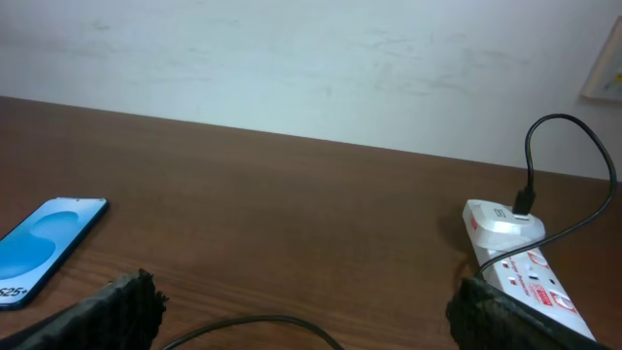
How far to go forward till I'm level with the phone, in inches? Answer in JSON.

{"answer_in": 7.5}

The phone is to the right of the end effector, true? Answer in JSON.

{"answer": false}

